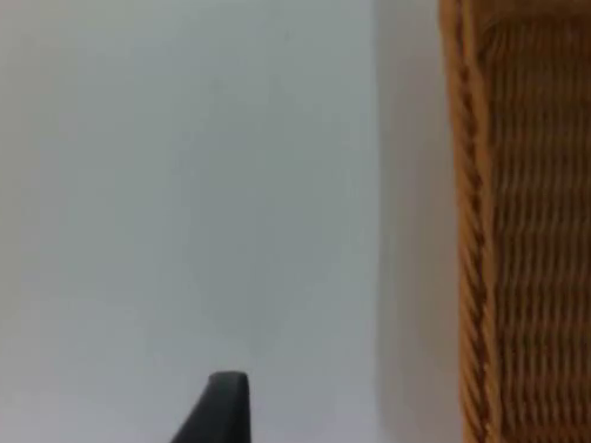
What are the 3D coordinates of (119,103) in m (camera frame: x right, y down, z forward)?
(-0.093, -0.062, 0.377)

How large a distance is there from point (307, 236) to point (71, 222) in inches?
4.66

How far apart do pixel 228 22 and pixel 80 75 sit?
0.283ft

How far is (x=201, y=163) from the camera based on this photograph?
37.3 centimetres

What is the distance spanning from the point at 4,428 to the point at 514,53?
0.309m

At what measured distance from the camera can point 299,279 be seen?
36.2 centimetres

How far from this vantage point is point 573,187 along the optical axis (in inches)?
14.39

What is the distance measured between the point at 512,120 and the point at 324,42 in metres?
0.111

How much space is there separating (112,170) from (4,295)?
8.0 centimetres

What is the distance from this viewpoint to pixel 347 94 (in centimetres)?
39.8

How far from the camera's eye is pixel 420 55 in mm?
411

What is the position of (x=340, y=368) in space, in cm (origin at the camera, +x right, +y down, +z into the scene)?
(2.2, 7.2, 35.3)

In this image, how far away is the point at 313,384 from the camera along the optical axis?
348mm

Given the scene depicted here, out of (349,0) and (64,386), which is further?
(349,0)

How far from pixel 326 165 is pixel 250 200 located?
0.148ft

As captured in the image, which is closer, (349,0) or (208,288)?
(208,288)

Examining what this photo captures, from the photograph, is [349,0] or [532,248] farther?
[349,0]

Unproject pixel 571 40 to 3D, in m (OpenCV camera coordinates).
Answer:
(0.144, -0.095, 0.386)

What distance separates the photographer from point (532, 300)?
0.349 metres

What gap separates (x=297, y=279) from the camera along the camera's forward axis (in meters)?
0.362

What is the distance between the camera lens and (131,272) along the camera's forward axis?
351 mm
